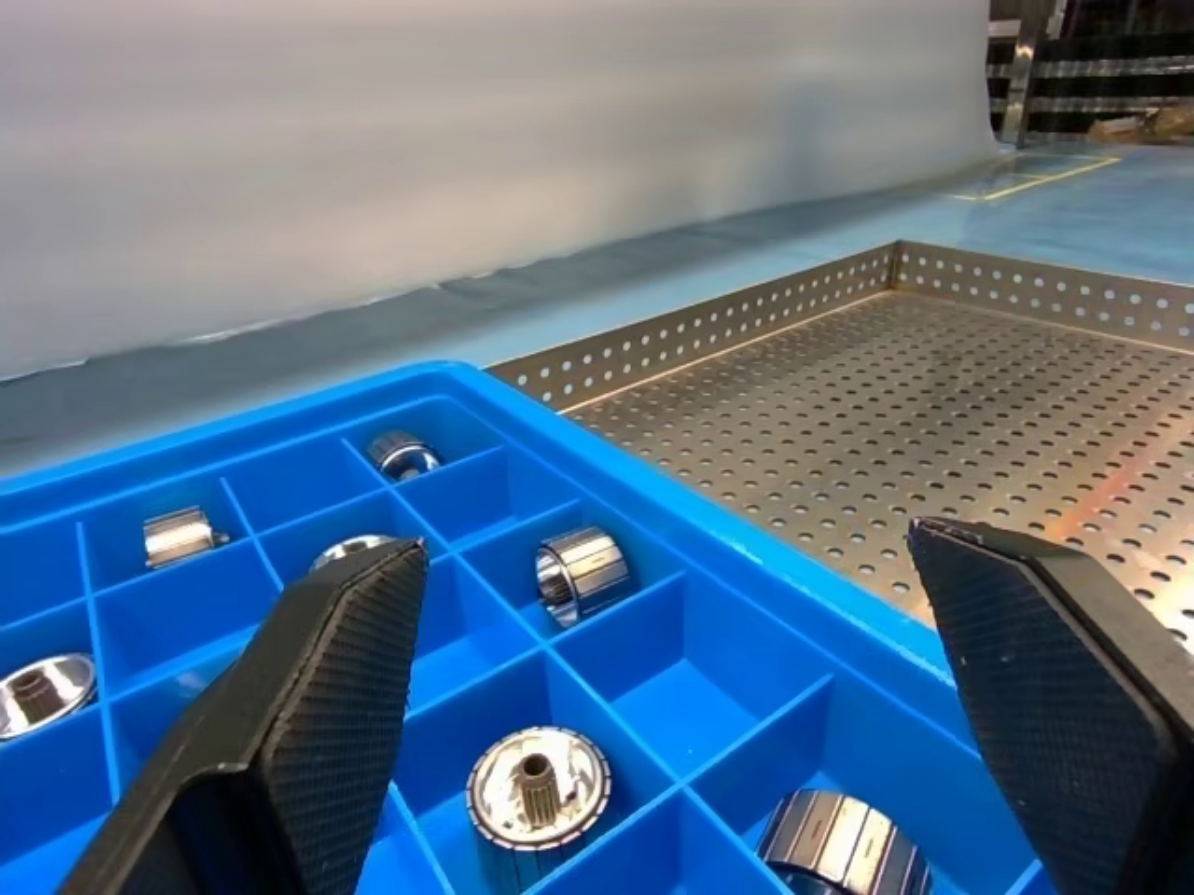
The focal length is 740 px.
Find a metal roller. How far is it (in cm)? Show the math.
Pixel: (583, 573)
Endpoints: (540, 592), (620, 552)
Apparent span = √((620 - 540)² + (592 - 552)²) = 89 px
Actual span ≈ 3.0 cm
Depth = focal length × actual span / apparent span = 740 × 3.0 / 89 = 24.9 cm
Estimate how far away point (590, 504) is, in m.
0.260
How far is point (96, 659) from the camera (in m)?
0.203
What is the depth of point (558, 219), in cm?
71.4
